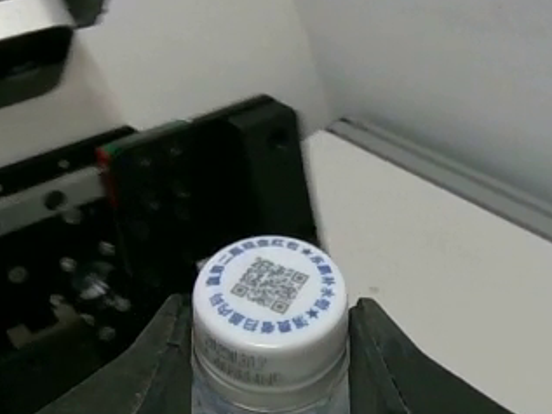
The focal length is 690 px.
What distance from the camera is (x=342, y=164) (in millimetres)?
933

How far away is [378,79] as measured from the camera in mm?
953

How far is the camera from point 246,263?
0.136 meters

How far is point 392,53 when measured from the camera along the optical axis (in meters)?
0.893

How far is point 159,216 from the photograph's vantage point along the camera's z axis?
21.0 centimetres

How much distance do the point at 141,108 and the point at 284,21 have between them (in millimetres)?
253

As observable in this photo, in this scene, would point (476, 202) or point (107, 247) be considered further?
point (476, 202)

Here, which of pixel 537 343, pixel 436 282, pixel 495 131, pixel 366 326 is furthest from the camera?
pixel 495 131

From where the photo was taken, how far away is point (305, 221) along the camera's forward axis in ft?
0.710

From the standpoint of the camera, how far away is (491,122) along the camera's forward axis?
2.658ft

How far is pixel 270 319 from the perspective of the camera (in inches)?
4.95

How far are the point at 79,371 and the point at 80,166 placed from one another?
6.4 centimetres

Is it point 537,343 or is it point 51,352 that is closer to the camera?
point 51,352

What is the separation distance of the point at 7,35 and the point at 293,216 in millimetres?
97

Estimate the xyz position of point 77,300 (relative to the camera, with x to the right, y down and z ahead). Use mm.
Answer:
(-63, 29, 217)

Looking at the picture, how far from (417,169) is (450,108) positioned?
8.9 centimetres

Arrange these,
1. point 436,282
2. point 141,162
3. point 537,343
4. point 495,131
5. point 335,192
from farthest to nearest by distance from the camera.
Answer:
point 335,192 > point 495,131 > point 436,282 > point 537,343 > point 141,162

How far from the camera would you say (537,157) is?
2.561 feet

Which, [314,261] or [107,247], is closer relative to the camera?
[314,261]

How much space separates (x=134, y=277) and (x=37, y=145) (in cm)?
4.9

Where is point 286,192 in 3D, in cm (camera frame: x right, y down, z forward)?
(0.3, -0.4, 21.2)

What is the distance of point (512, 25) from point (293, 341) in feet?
2.150

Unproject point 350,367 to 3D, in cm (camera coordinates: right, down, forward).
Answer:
(1.5, 3.2, 13.6)
